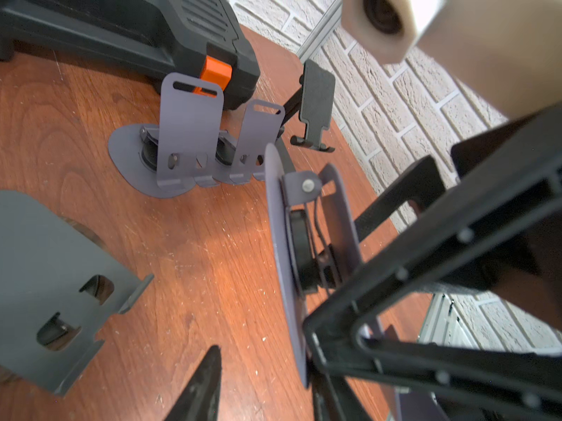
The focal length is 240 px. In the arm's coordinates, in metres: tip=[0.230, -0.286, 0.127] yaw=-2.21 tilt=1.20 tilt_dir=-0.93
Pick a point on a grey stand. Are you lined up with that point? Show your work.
Grey stand: pixel (16, 264)
Where the gripper would land if it went straight down: (268, 350)
Error right in the image ≈ -0.103 m
Error up in the image ≈ 0.042 m
Image right, in the arm's axes = (cos(yaw), sin(yaw)) = (cos(-2.21), sin(-2.21)) = (-0.597, -0.803)
Image up, in the arm's axes = (-sin(yaw), cos(yaw)) = (0.803, -0.597)
Move = error right × image right + error up × image up = -0.103 × (-0.597, -0.803) + 0.042 × (0.803, -0.597) = (0.095, 0.058) m
Goal = tip + move = (0.230, -0.286) + (0.095, 0.058) = (0.325, -0.228) m
Distance to move = √(0.095² + 0.058²) = 0.111 m
Lined up (within 0.02 m)? 0.111 ≥ 0.02, so no
